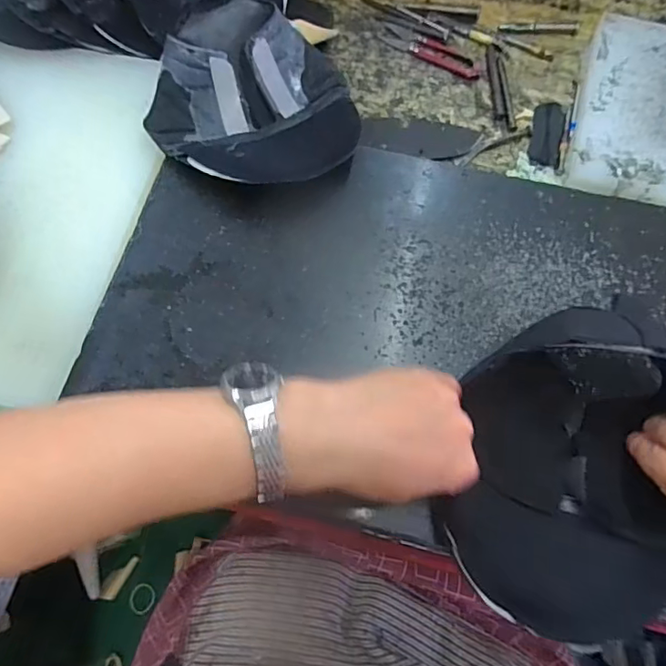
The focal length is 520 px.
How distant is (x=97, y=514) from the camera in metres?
0.22

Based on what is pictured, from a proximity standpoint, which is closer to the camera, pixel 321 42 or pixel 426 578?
pixel 426 578

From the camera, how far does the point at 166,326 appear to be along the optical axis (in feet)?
1.27

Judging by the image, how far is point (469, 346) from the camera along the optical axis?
393 mm

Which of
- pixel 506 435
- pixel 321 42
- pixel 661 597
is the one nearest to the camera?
pixel 661 597

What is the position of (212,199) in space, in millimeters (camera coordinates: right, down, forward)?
(-102, -113, 427)

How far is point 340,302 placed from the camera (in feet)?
1.32

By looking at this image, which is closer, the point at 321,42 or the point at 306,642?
the point at 306,642

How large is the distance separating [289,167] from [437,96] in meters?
0.20

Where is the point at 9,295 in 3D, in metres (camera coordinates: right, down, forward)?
(-0.253, -0.030, 0.390)

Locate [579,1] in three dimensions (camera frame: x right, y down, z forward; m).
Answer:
(0.245, -0.332, 0.521)

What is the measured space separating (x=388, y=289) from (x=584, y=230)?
0.559 ft

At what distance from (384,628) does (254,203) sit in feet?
1.18

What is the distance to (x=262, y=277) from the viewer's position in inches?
15.95

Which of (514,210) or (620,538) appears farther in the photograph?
(514,210)

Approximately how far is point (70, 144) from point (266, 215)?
19.8 centimetres

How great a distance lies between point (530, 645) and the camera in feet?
1.54

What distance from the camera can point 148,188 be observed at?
43.4 cm

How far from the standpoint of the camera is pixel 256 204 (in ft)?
1.41

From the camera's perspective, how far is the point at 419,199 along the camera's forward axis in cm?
43.3

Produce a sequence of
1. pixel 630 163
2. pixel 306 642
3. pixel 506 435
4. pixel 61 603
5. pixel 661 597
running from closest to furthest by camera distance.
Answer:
pixel 661 597 < pixel 506 435 < pixel 306 642 < pixel 630 163 < pixel 61 603

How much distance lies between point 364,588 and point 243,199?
33.7cm

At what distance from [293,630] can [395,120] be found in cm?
45.3
